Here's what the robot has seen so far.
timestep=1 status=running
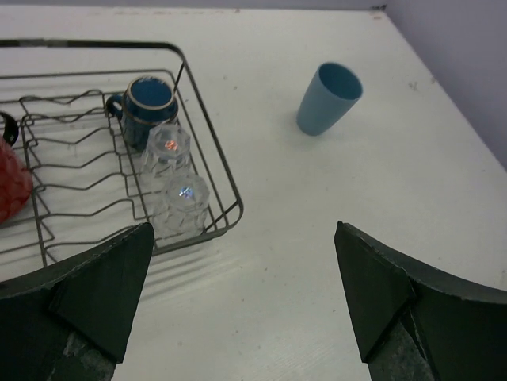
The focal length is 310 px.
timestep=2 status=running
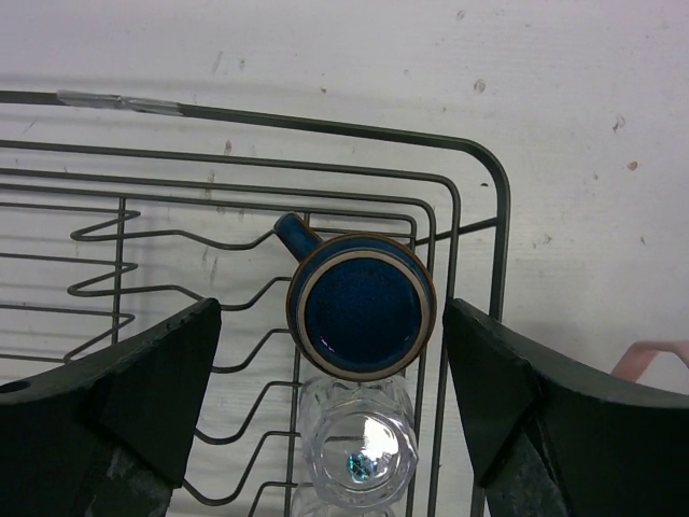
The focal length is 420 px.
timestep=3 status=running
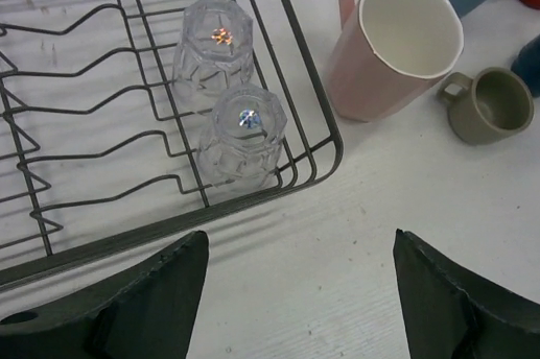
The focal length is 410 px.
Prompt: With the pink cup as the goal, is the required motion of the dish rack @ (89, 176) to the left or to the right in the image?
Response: right

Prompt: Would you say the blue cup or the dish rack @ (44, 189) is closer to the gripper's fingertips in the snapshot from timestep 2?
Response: blue cup

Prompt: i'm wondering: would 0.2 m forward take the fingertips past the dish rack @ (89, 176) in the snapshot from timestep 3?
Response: yes

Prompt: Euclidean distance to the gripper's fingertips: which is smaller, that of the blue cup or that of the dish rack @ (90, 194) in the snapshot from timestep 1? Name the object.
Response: dish rack

